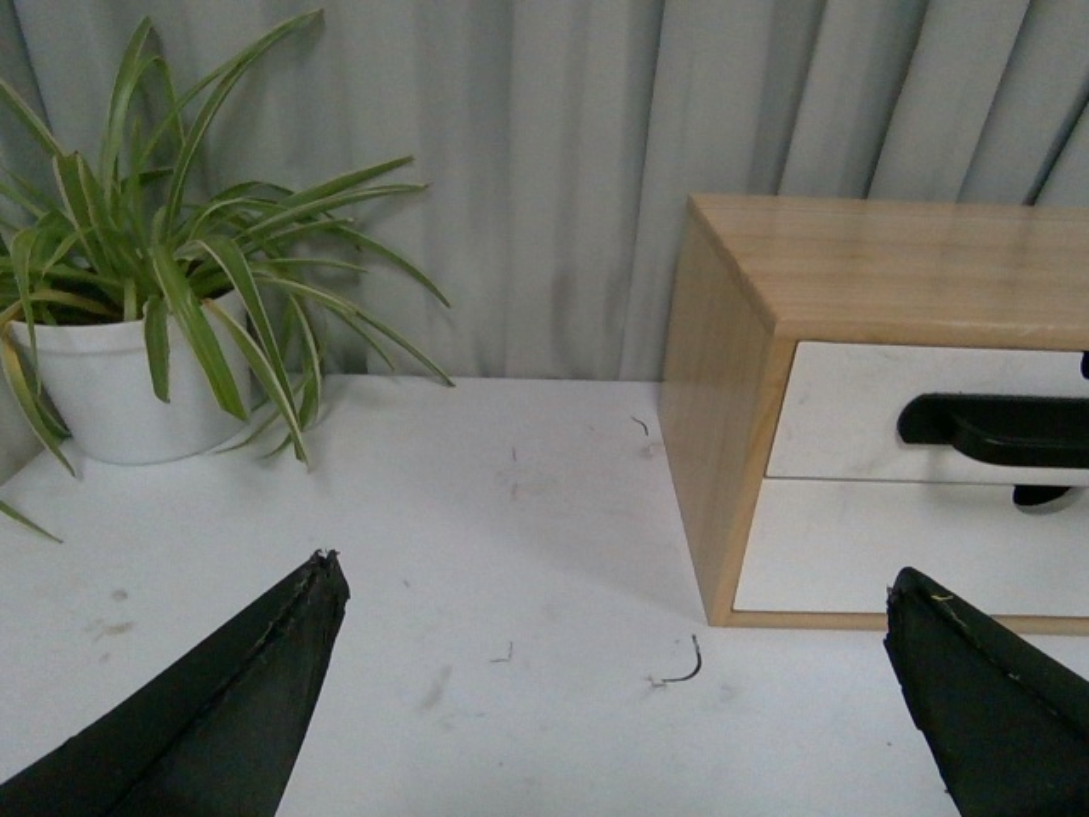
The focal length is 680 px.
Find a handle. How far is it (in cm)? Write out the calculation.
Pixel: (1004, 428)
Opposite edges: (992, 464), (994, 396)
Span in the image = sqrt((994 - 992)^2 + (464 - 396)^2) = 68 px
Physical span: about 3.4 cm
Distance from the camera = focal length * physical span / span in the image = 680 * 3.4 / 68 = 34.0 cm
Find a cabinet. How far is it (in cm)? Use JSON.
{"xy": [732, 377], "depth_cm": 38.2}
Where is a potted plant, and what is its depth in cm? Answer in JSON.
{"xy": [119, 365], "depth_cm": 47.1}
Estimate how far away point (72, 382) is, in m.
0.479
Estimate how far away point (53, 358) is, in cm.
46.3
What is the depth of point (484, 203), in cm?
59.0
